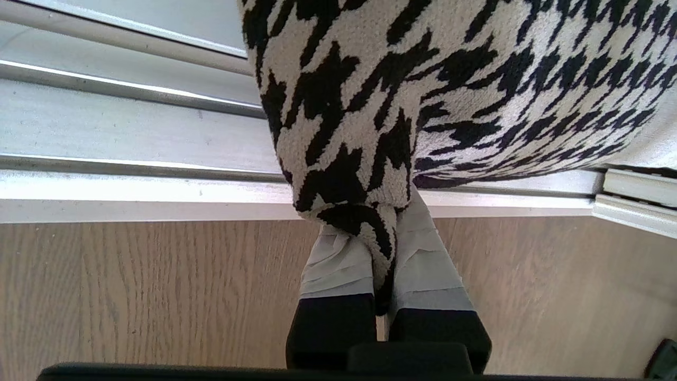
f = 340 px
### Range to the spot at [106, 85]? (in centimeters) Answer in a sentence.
From where the picture was taken, the spot at [106, 85] is about 16.7 cm away.

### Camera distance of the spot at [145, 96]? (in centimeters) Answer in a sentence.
From where the picture was taken, the spot at [145, 96] is about 17.6 cm away.

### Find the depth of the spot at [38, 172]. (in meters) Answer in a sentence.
Looking through the camera, the spot at [38, 172] is about 0.168 m away.

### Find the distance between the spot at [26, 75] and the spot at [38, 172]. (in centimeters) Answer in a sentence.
In the real scene, the spot at [26, 75] and the spot at [38, 172] are separated by 4.5 cm, point to point.

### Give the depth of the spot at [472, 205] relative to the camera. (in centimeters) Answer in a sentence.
In camera coordinates, the spot at [472, 205] has a depth of 36.0 cm.

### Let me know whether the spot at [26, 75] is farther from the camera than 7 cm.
yep

